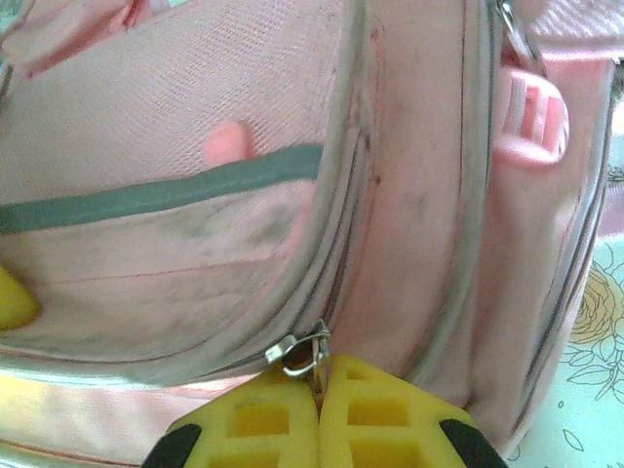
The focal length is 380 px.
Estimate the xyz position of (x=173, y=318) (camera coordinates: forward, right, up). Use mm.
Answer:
(96, -36, -21)

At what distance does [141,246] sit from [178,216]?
0.015m

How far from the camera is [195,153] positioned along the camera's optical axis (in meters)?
0.122

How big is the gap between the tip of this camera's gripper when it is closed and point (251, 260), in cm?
3.4

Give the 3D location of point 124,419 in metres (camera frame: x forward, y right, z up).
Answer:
(0.115, -0.058, -0.057)

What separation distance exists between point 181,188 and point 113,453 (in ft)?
0.274

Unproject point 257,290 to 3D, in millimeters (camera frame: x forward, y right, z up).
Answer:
(88, -13, -13)

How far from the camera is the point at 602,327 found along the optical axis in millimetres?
174

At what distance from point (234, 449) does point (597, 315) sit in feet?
0.611

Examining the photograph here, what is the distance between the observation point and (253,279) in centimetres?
9.1

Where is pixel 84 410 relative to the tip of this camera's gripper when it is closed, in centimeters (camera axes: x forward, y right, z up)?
(2.5, -7.4, -2.0)

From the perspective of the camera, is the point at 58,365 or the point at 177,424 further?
the point at 58,365

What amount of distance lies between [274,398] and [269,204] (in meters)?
0.047

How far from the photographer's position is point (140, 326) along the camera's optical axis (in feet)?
0.320

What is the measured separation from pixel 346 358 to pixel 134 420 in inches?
2.85

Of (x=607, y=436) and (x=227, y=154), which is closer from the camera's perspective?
(x=227, y=154)

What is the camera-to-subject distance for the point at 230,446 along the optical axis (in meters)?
0.058

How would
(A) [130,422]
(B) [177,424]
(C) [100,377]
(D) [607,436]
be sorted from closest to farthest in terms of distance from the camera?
(B) [177,424] → (C) [100,377] → (A) [130,422] → (D) [607,436]

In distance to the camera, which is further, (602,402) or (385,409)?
(602,402)

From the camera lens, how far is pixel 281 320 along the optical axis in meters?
0.079

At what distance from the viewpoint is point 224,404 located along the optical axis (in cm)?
7.0

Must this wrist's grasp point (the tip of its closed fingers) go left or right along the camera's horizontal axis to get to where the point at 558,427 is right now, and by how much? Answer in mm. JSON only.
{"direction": "right", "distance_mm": 108}

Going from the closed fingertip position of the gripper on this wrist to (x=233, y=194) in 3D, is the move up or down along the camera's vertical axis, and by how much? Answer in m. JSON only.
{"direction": "up", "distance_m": 0.046}

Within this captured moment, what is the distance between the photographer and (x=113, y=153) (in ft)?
0.451

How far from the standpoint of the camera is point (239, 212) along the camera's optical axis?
0.336 ft

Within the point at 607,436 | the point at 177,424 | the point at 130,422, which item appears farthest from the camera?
the point at 607,436

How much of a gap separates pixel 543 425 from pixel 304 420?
160 millimetres
